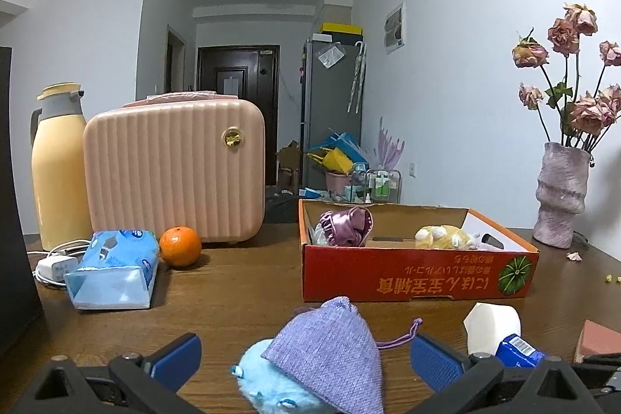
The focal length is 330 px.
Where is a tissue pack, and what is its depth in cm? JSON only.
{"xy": [110, 269], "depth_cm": 32.0}
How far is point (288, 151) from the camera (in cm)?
426.5
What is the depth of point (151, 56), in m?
2.345
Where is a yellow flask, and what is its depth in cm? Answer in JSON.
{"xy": [58, 164], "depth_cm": 43.3}
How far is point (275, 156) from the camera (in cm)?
468.2
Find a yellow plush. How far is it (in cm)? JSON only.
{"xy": [440, 236], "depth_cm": 42.5}
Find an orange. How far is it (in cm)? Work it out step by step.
Position in the image: (179, 246)
Edges: (177, 226), (184, 268)
Apparent size = sqrt((184 - 177)^2 + (268 - 226)^2) = 43 px
Real size ≈ 6.1 cm
Distance = focal length * real size / apparent size = 330 * 6.1 / 43 = 46.8 cm
